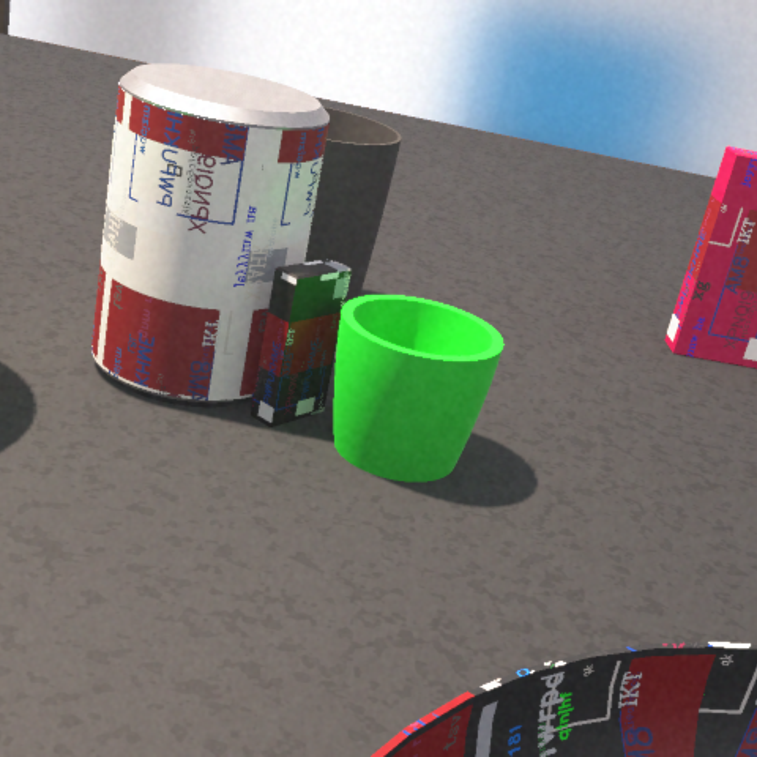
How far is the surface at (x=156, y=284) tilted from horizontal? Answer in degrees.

Around 90°.

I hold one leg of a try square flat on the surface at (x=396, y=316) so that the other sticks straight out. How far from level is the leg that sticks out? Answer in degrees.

Around 3°.

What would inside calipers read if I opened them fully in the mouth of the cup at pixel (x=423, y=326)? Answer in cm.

Around 5.0 centimeters.

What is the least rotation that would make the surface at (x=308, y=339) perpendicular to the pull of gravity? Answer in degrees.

Around 90°.

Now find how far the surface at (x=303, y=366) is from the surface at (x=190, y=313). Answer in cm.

Around 4.5 centimeters.

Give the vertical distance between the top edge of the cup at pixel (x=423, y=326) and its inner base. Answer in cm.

Around 4.3 centimeters.

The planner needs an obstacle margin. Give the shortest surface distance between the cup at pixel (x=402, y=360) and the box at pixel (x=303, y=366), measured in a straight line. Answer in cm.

Around 0.6 centimeters.

